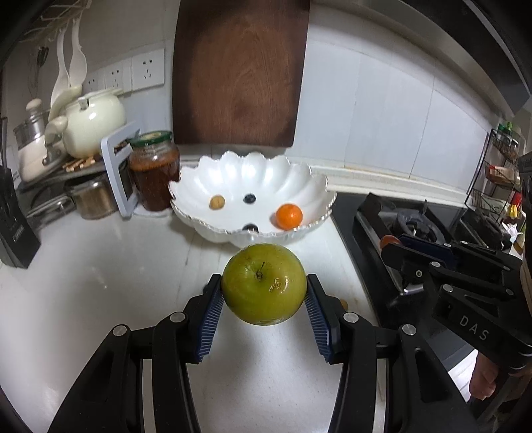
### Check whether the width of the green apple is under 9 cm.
yes

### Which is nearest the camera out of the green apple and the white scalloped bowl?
the green apple

